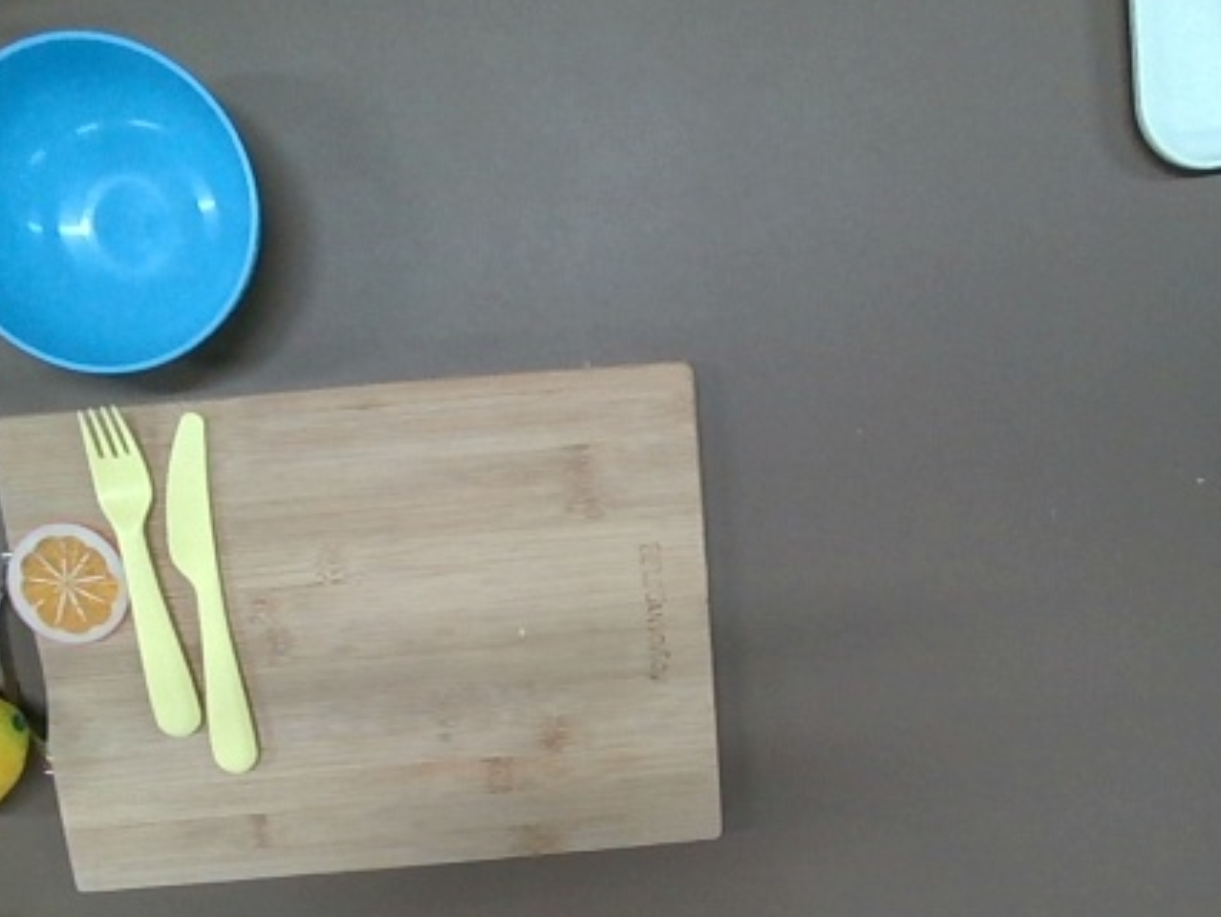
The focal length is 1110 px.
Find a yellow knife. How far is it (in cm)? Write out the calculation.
Pixel: (187, 479)
Endpoints: (177, 429), (234, 771)
Size in pixels = √((234 - 177)² + (771 - 429)²) = 347 px
True size ≈ 16.6 cm
Distance = focal length × true size / size in pixels = 1110 × 16.6 / 347 = 53.1 cm
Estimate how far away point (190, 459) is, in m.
0.514
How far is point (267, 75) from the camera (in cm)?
49.7
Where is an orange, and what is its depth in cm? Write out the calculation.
Pixel: (67, 583)
Endpoints: (67, 525), (67, 643)
Size in pixels = 643 - 525 = 118 px
True size ≈ 5.6 cm
Distance = focal length × true size / size in pixels = 1110 × 5.6 / 118 = 52.7 cm
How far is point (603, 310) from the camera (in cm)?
52.3
